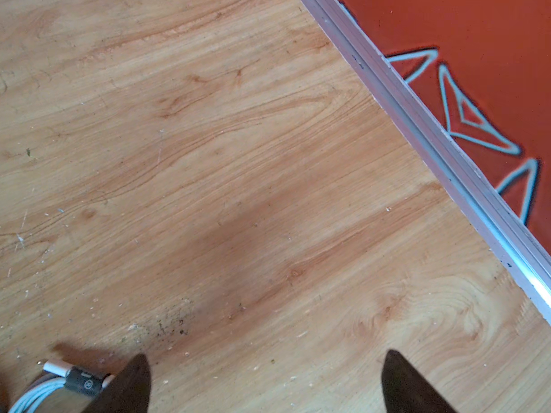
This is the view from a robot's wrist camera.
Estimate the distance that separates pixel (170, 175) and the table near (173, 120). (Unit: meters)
Somewhere around 0.049 meters.

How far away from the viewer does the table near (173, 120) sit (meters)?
0.257 meters from the camera.

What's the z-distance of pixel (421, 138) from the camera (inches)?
That's 12.7 inches.

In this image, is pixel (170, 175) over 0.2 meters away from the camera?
yes

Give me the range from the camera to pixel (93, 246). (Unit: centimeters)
21.8 centimeters, roughly.

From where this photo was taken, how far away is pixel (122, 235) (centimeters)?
The camera is 22.2 centimeters from pixel (122, 235).

